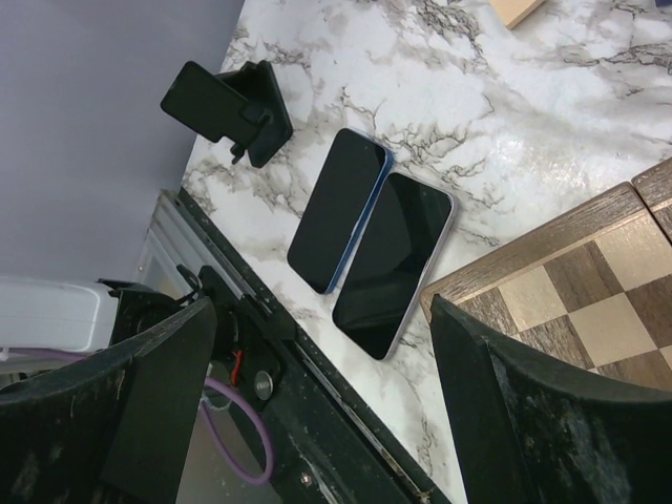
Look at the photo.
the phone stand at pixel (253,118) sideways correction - 8.1 centimeters to the left
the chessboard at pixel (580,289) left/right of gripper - right
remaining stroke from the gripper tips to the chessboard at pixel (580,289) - 4.8 centimeters
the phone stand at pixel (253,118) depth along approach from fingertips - 30.5 centimeters
